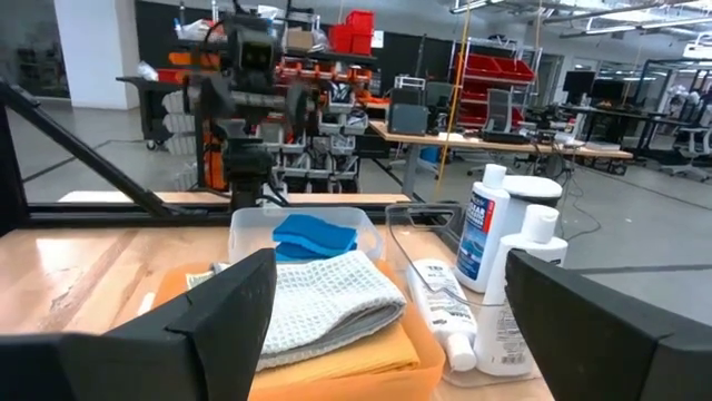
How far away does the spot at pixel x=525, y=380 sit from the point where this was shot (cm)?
37.7 centimetres
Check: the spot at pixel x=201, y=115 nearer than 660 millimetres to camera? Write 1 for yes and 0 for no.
1
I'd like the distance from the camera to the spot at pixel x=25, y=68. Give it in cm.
453.3 centimetres
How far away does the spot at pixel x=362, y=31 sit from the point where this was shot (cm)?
260.3 centimetres
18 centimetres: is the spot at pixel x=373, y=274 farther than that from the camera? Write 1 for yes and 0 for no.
1
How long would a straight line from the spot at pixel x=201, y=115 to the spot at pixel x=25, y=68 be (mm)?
5942 millimetres
